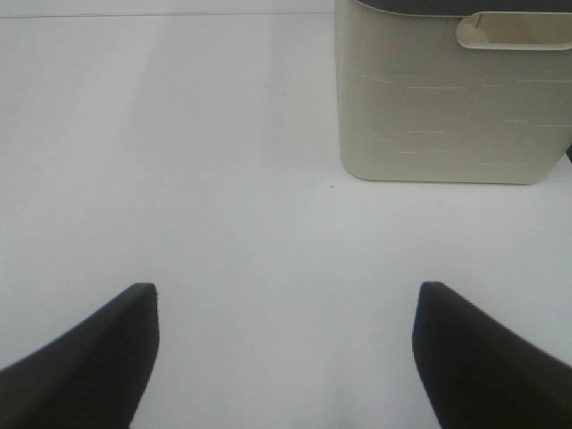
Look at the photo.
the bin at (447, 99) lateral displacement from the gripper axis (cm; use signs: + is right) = +13.9
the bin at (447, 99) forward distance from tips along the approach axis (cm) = 27.3
